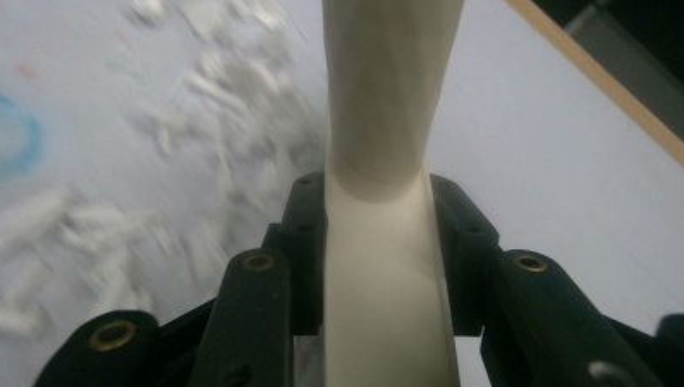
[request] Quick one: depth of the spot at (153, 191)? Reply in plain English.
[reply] Estimated at 146 millimeters.
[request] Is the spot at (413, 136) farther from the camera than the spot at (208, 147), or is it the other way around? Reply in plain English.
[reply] The spot at (208, 147) is farther.
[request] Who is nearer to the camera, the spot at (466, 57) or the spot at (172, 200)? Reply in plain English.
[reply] It's the spot at (172, 200).
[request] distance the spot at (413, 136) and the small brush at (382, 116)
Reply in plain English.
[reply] The distance is about 10 millimeters.
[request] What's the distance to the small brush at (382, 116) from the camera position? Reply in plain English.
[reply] Depth: 79 millimeters.
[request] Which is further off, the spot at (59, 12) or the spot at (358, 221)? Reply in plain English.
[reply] It's the spot at (59, 12).
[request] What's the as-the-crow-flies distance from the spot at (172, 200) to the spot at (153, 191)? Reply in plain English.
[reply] I'd say 8 millimeters.
